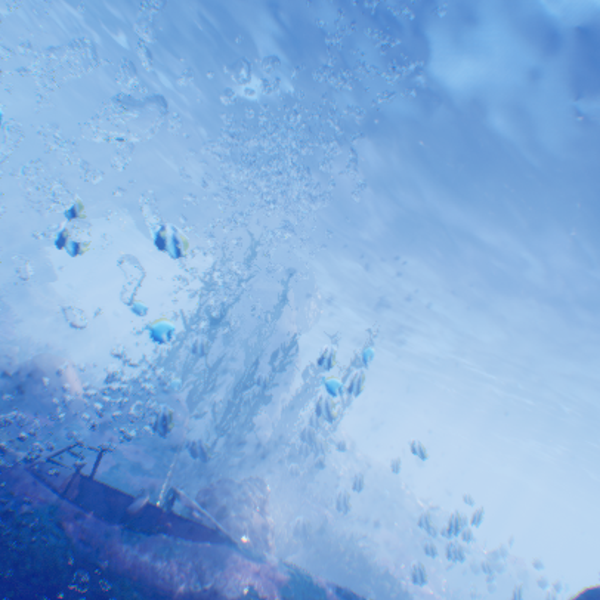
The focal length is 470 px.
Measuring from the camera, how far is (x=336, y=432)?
30.9m

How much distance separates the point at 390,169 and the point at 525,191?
4.55 metres

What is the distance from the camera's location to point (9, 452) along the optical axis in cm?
576

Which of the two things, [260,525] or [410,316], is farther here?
[410,316]

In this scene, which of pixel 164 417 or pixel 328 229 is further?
pixel 328 229

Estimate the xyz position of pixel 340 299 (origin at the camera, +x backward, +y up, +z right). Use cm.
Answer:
(-3429, 20, 291)

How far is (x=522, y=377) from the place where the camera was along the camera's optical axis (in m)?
29.6

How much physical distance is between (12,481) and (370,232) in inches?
739

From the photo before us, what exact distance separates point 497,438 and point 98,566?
51282 millimetres

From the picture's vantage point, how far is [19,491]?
17.5 ft

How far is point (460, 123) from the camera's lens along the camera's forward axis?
1312 cm

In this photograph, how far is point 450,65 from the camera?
1152cm

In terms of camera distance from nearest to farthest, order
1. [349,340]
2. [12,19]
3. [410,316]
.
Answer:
[12,19]
[410,316]
[349,340]

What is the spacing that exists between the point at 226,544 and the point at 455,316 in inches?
897

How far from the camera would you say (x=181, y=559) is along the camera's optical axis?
5.29 metres

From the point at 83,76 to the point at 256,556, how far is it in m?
24.3

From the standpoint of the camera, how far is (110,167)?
28837mm

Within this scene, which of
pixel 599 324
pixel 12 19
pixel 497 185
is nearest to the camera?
pixel 497 185

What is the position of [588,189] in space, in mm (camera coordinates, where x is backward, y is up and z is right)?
(-13050, 3096, 7976)

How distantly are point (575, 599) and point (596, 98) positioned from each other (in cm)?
988

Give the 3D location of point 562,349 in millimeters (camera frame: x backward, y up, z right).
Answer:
(-23180, -2255, 12535)

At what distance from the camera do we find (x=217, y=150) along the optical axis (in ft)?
73.5

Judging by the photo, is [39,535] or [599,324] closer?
[39,535]
